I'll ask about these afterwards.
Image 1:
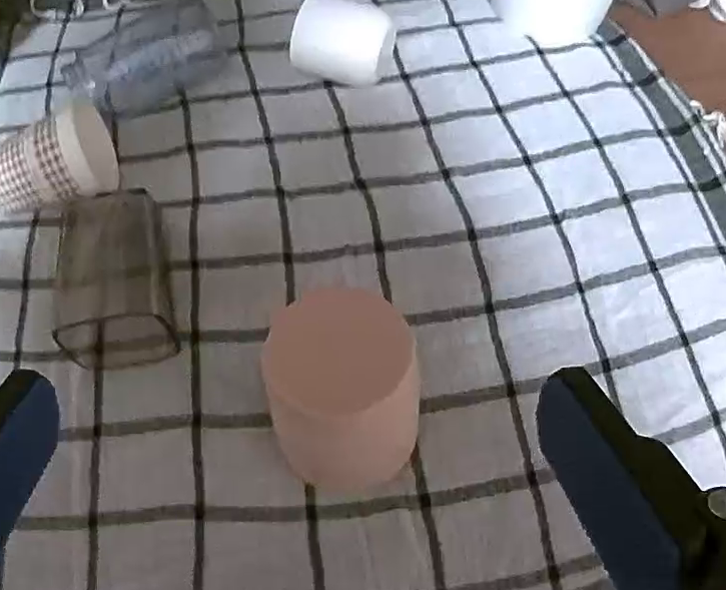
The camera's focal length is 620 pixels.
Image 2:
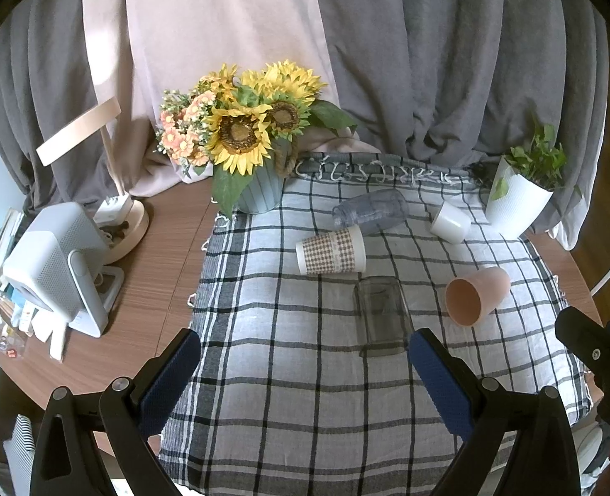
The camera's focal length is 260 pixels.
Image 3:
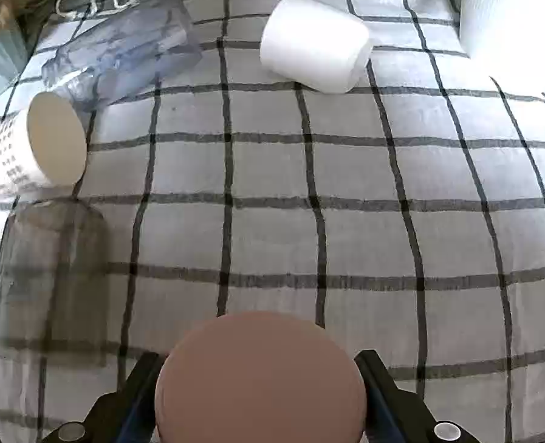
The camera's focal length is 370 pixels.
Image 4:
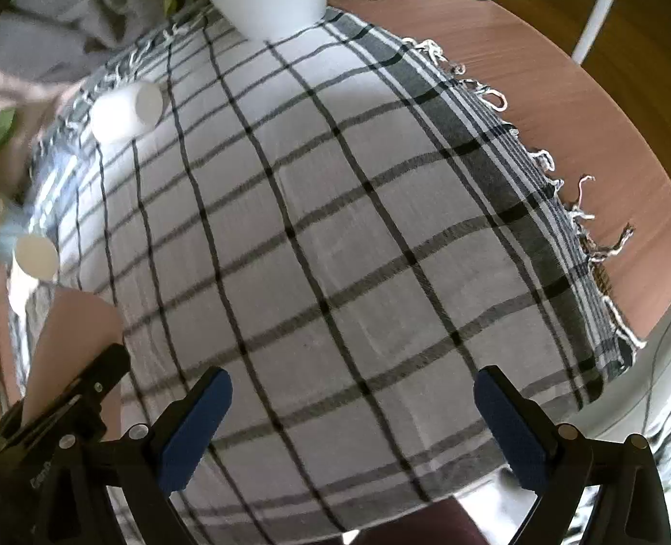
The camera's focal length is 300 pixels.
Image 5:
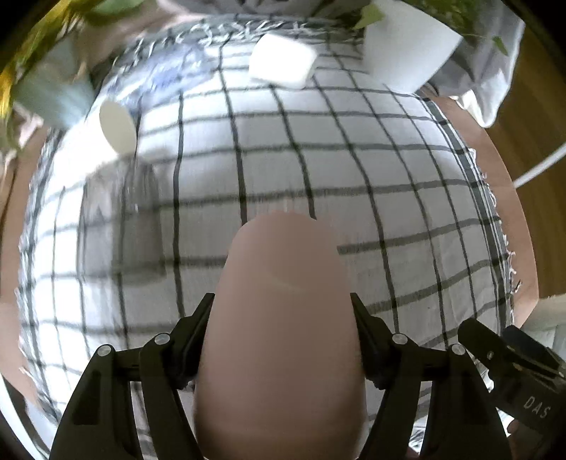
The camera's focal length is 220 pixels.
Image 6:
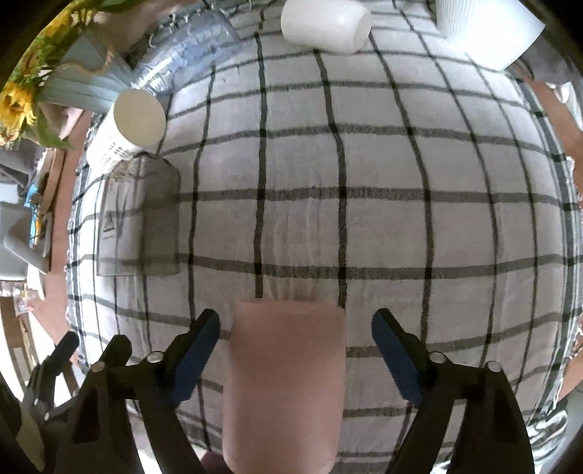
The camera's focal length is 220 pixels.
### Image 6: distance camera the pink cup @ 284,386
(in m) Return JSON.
{"answer_m": 0.099}

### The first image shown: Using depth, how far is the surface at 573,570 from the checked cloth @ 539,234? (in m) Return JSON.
{"answer_m": 0.209}

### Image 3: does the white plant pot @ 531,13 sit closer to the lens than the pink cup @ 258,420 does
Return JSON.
{"answer": false}

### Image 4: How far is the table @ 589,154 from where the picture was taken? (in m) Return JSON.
{"answer_m": 0.165}

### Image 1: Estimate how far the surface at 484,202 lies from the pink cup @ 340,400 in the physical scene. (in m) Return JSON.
{"answer_m": 0.220}

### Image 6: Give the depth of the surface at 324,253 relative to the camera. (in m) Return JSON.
{"answer_m": 0.145}

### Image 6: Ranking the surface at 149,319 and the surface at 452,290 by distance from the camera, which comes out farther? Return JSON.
{"answer": "surface at 149,319"}

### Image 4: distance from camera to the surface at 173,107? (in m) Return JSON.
{"answer_m": 0.255}

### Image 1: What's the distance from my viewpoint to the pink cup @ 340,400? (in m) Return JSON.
{"answer_m": 0.229}

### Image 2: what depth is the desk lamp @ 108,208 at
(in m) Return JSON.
{"answer_m": 0.441}

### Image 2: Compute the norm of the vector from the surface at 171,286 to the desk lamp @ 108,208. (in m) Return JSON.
{"answer_m": 0.270}

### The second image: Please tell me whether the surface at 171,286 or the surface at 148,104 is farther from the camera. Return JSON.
{"answer": "surface at 148,104"}

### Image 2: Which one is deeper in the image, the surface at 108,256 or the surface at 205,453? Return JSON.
{"answer": "surface at 108,256"}

